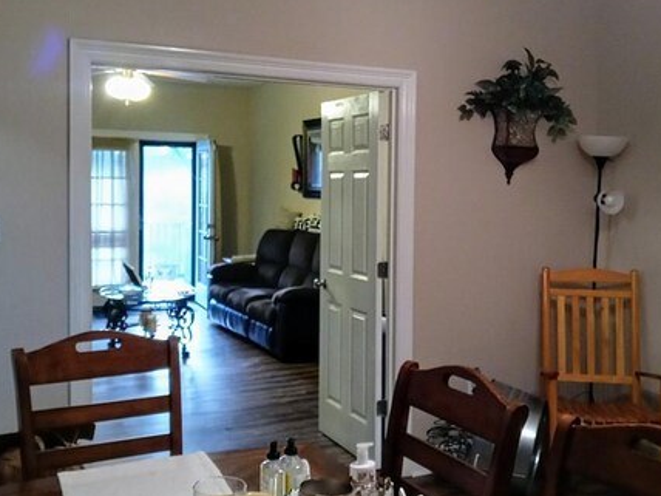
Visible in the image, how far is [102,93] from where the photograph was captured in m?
7.76

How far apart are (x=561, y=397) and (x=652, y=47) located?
1958 mm

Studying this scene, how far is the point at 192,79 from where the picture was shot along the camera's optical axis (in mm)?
7728

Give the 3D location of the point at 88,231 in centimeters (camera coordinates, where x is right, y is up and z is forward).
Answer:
(-97, 7, 288)

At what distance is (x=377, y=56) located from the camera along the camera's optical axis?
3318 mm

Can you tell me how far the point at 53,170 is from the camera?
2801 mm

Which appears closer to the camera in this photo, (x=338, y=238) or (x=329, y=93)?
(x=338, y=238)

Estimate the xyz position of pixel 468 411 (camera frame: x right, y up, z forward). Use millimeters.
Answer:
(321, -378, 1633)

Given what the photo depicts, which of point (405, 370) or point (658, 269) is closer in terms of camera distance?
point (405, 370)

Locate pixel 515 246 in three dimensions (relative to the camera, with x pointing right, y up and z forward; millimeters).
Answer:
(996, 9, 3746)

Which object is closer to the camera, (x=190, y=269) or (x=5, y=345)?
(x=5, y=345)

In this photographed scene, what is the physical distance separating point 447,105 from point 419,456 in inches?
85.1

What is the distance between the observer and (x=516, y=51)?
3.66m

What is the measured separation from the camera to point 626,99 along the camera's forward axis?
374 cm

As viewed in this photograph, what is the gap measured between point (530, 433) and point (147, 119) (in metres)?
6.10

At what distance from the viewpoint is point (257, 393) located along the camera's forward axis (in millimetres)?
5129

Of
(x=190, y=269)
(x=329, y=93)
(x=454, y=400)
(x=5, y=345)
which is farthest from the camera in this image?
(x=190, y=269)

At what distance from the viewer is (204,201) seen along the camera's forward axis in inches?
334

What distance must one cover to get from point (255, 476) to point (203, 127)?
6.95 m

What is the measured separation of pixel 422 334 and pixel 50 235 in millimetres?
1788

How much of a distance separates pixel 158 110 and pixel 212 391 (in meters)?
4.13

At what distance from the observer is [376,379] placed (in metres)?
3.61

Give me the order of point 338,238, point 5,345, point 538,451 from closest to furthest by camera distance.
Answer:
1. point 5,345
2. point 538,451
3. point 338,238
